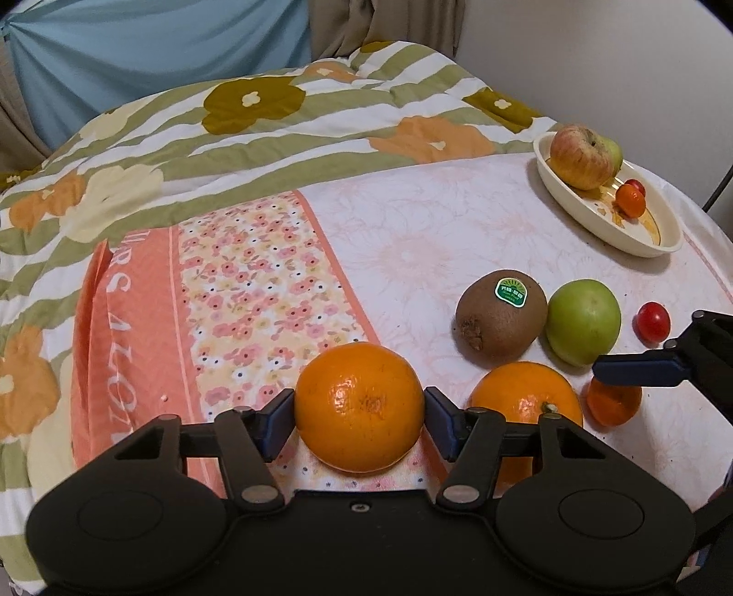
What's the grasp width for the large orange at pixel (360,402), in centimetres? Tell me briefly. Probably around 5.3 centimetres.
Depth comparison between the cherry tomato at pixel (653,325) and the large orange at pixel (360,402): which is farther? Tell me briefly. It would be the cherry tomato.
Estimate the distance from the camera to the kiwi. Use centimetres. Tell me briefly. It's about 16.9 centimetres away.
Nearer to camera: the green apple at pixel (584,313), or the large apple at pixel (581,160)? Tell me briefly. Closer: the green apple
